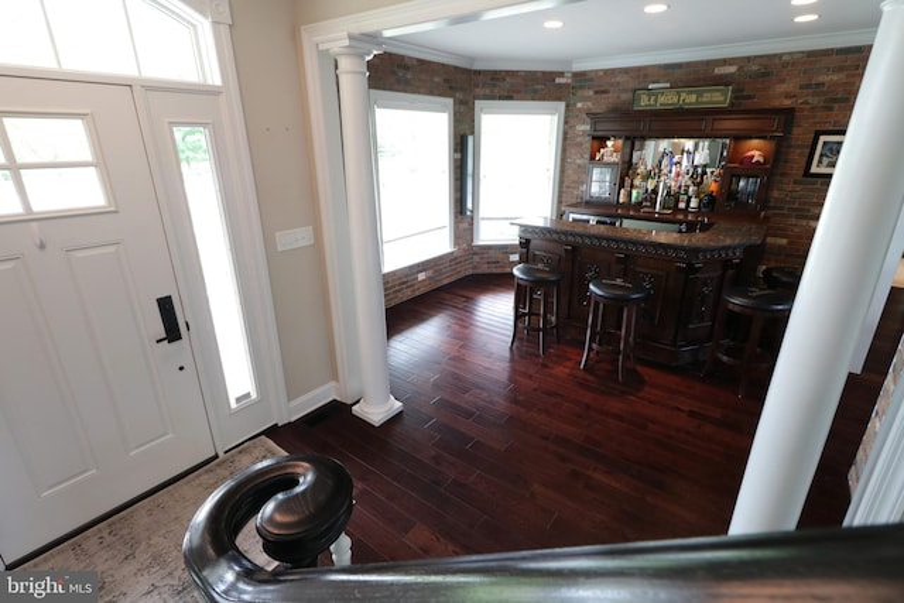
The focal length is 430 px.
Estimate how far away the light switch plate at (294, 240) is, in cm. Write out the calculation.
Endpoints: (275, 242), (314, 235)
Physical span ≈ 26.8 cm
Span in pixels = √((314 - 275)² + (242 - 235)²) = 40 px
Distance from the camera = focal length · physical span / span in pixels = 430 · 26.8 / 40 = 288.1 cm
